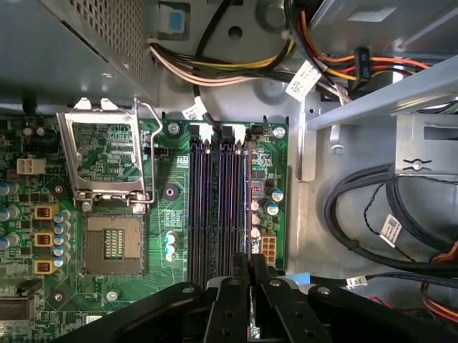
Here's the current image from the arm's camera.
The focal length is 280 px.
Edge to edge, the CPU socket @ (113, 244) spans 41 mm.
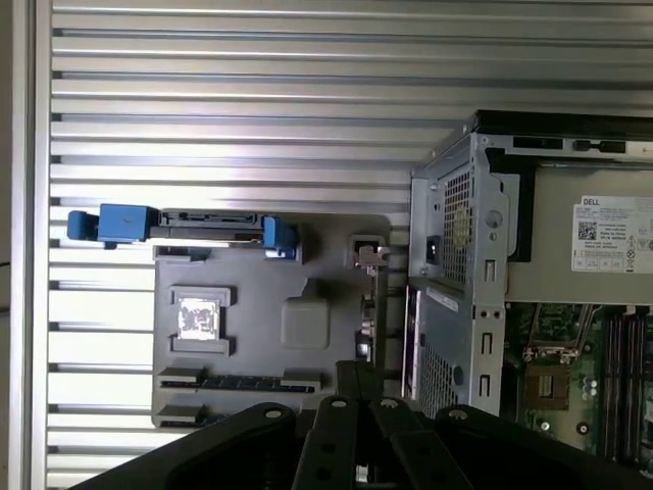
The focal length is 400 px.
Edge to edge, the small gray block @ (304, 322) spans 28 mm.
